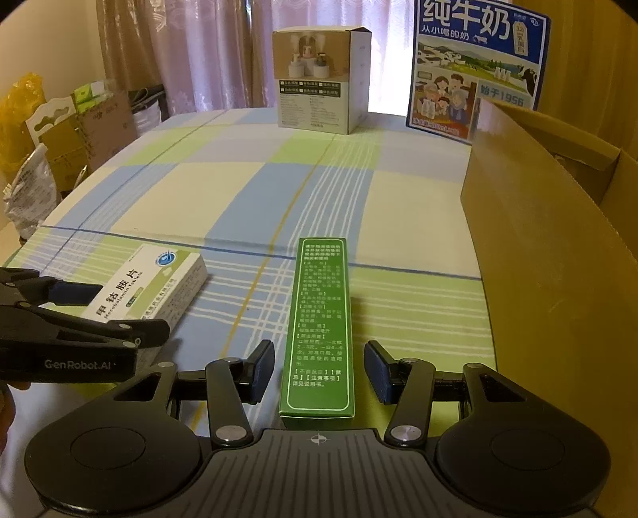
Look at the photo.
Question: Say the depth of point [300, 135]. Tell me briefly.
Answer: The camera is 447 millimeters from point [300, 135].

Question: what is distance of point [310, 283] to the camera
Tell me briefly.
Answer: Point [310, 283] sits about 142 millimeters away.

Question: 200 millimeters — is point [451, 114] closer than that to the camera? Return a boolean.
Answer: false

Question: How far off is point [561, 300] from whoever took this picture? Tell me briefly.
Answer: Depth: 107 millimeters.

